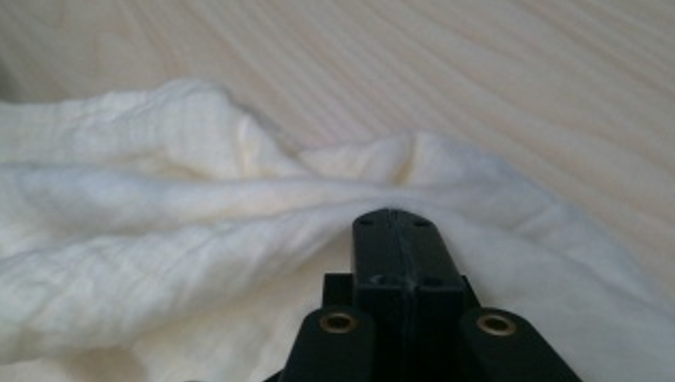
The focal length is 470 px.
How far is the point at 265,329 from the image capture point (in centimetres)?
13.0

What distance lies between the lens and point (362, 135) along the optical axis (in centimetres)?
17.9

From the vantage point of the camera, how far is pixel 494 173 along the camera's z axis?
0.149 m

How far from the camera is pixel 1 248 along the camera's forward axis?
0.509 ft

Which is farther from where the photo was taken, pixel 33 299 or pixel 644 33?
pixel 644 33

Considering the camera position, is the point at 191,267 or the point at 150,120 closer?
the point at 191,267

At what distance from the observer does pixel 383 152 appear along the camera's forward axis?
15.4cm

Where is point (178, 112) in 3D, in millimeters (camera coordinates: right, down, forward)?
(-55, -27, 162)

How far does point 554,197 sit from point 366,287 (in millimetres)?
99

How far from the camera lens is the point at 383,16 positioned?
21.2 centimetres

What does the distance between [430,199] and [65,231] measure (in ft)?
0.382

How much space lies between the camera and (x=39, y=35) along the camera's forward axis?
221 mm

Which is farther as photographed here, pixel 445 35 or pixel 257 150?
pixel 445 35

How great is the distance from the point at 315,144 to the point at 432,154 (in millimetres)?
48

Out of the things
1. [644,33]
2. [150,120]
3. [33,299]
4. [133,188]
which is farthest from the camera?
[644,33]

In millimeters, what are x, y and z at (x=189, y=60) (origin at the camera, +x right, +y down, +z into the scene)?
(-64, -56, 205)

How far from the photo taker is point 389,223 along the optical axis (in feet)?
0.347

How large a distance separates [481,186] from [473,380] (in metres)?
0.085

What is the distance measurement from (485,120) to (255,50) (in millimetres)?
102

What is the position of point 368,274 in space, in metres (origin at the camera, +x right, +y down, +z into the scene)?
(0.006, 0.015, 0.081)

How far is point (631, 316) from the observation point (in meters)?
0.110

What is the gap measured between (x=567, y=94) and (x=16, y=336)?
0.642 feet

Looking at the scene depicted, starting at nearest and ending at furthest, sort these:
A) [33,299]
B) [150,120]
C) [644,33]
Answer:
[33,299], [150,120], [644,33]
